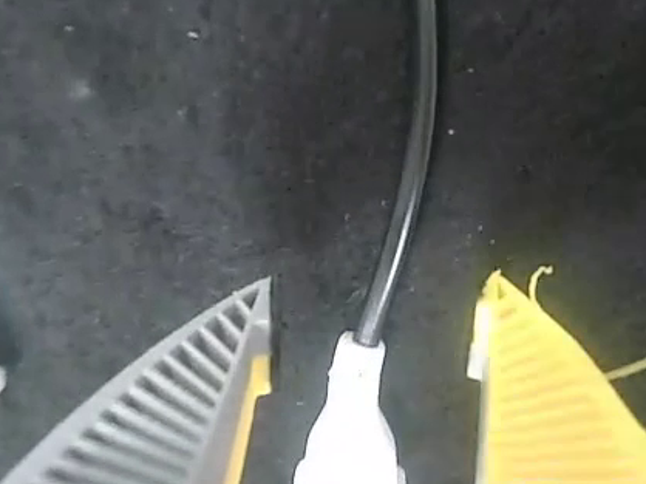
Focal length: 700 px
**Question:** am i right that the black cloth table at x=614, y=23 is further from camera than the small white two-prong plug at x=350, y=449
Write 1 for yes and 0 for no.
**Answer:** 0

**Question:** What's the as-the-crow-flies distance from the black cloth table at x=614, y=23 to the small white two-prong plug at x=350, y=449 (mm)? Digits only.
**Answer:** 91

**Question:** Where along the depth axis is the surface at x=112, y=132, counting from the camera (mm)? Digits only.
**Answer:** 117

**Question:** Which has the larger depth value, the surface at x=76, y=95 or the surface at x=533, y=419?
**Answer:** surface at x=76, y=95

